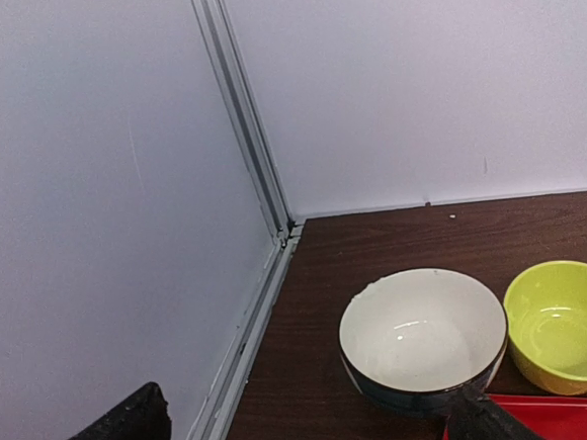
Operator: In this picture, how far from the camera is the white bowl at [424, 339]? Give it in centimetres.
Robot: ~24.0 centimetres
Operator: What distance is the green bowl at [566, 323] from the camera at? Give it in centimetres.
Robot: ~20.9 centimetres
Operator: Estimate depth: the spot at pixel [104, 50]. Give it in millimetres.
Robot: ~230 millimetres
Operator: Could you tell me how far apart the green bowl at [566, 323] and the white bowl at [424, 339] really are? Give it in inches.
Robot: ~5.0 inches
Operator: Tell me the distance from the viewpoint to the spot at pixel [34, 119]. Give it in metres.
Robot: ~0.172 metres
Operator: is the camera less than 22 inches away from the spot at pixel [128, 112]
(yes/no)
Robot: yes
